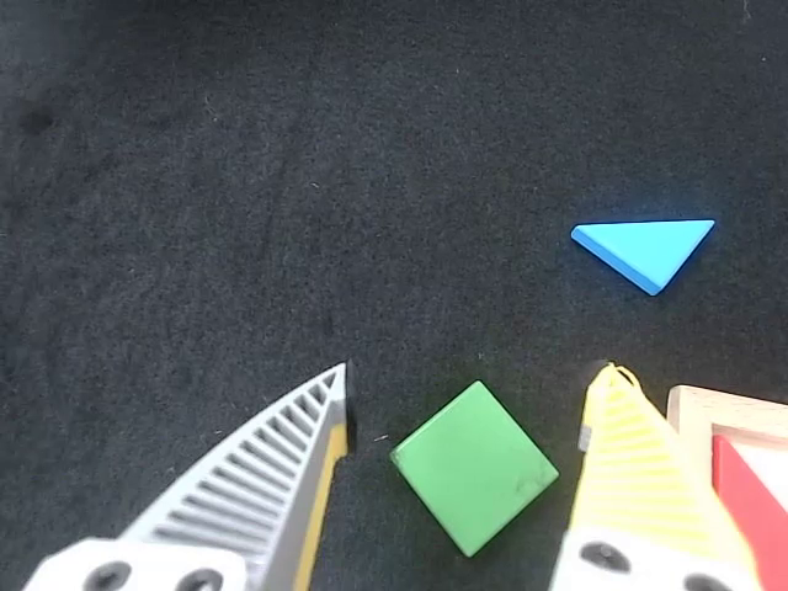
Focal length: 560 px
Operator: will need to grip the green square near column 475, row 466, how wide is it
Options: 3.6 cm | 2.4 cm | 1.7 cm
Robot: 3.6 cm
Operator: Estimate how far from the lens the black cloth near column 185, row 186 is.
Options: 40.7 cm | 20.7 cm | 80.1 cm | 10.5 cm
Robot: 20.7 cm
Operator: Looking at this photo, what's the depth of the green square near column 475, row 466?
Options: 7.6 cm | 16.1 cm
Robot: 16.1 cm
